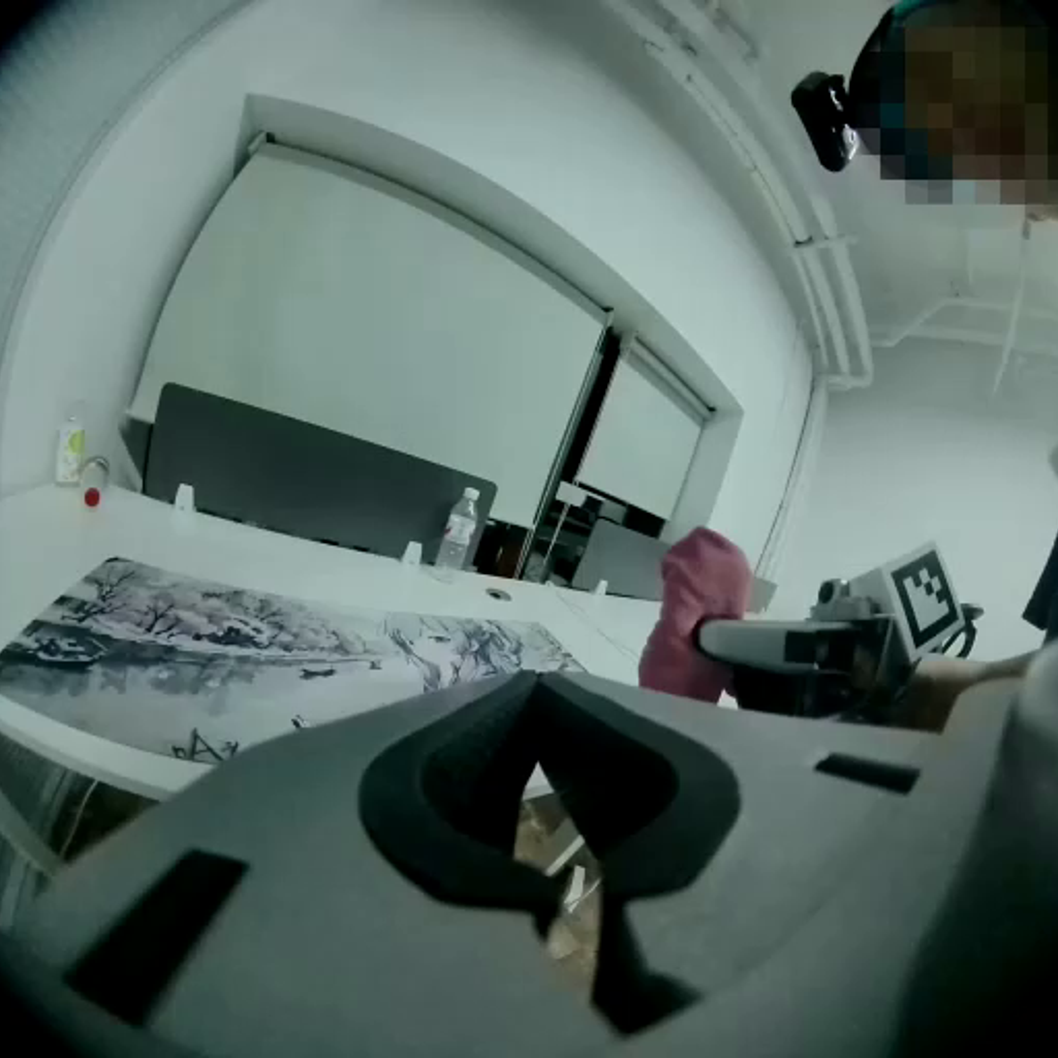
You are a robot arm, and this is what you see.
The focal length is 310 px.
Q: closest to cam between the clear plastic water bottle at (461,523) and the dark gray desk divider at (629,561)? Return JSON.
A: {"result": "clear plastic water bottle"}
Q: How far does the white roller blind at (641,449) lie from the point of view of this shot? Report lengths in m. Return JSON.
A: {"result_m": 1.374}
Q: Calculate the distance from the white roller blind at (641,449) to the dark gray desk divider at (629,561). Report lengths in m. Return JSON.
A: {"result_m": 0.566}
